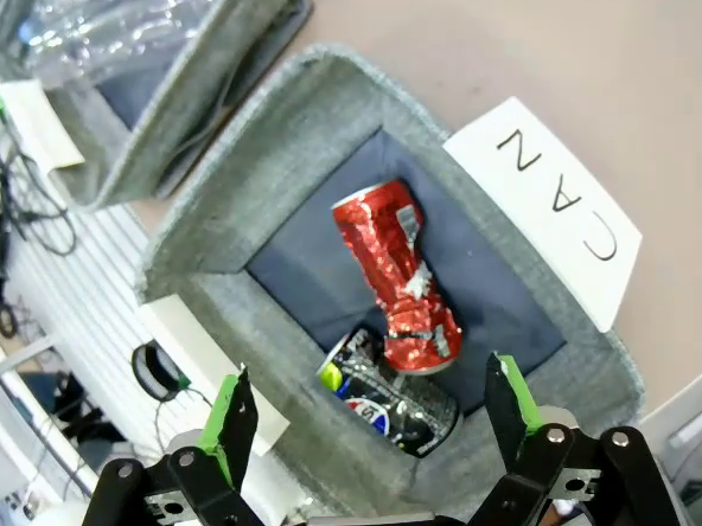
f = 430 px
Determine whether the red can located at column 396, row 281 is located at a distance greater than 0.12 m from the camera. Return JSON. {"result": true}
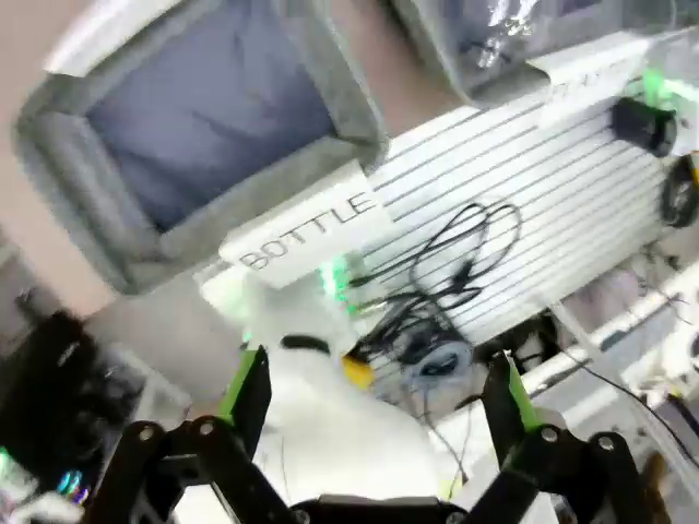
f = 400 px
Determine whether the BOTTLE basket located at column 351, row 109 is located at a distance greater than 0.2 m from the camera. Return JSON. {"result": true}
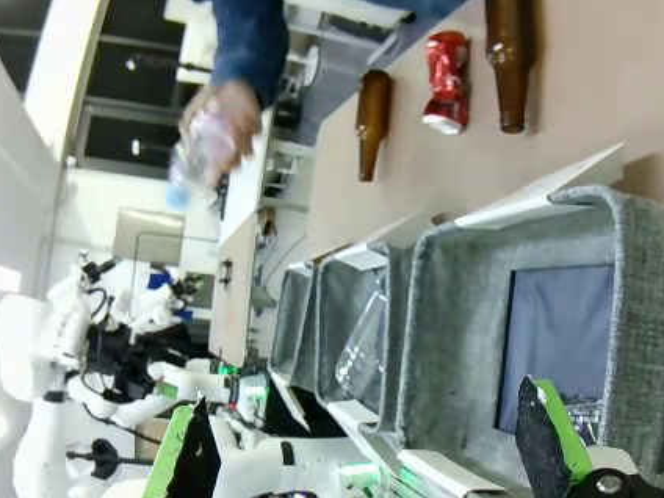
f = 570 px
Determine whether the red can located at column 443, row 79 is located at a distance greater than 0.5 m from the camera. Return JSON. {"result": true}
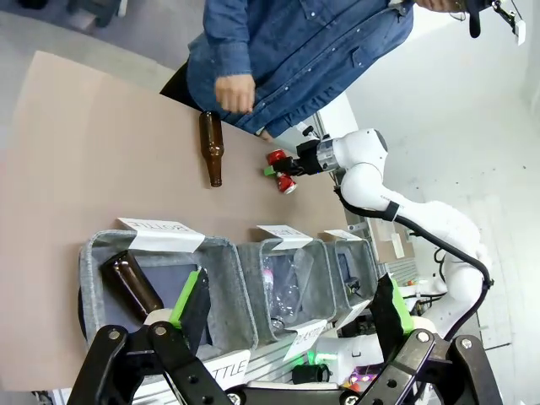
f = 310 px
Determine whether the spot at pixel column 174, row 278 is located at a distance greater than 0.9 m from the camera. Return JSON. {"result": false}
